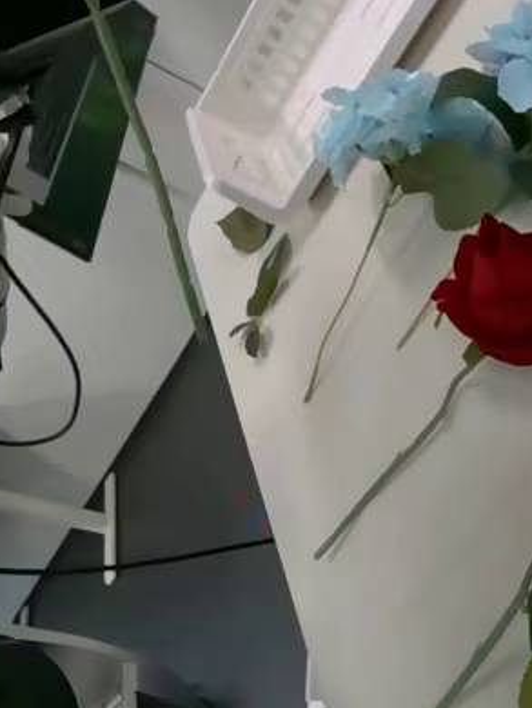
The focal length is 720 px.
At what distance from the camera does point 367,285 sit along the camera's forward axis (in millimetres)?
669

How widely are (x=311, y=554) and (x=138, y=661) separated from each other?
178mm

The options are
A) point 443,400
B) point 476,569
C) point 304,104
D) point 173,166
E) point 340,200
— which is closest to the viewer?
point 476,569

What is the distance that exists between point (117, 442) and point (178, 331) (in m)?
0.675

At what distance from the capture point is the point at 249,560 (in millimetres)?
2247

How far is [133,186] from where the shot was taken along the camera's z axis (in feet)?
8.905

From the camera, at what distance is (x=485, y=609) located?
16.84 inches

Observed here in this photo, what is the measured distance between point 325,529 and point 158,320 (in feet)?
8.480

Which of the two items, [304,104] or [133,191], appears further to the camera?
[133,191]

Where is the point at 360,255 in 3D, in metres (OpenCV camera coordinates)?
(0.094, -0.098, 0.701)

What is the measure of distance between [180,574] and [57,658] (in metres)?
2.102

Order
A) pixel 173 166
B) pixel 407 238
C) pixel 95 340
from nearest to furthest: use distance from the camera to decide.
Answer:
1. pixel 407 238
2. pixel 173 166
3. pixel 95 340

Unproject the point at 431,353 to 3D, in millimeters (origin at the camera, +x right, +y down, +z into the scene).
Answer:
(130, -1, 554)

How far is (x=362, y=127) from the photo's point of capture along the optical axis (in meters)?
0.560

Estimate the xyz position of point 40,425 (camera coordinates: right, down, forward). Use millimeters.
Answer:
(-1009, 323, 3312)

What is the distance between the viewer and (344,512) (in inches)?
22.97

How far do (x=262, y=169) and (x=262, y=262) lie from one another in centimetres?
11.9

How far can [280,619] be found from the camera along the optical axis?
2.008m

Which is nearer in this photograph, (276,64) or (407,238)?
(407,238)

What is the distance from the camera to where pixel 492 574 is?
43.2 centimetres

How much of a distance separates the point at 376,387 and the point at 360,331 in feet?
0.235

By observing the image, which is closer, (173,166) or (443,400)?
(443,400)

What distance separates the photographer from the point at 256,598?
214.5 cm
